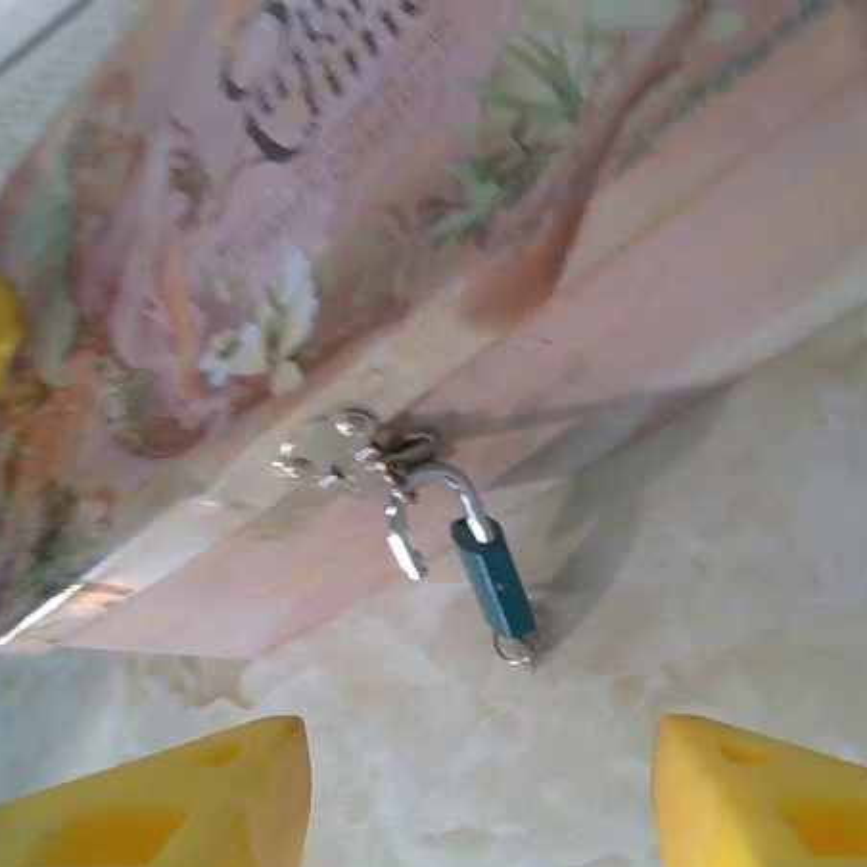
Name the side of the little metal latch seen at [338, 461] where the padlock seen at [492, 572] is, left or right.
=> right
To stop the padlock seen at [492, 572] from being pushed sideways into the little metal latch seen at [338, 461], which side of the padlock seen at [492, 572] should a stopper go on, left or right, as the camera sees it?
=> left
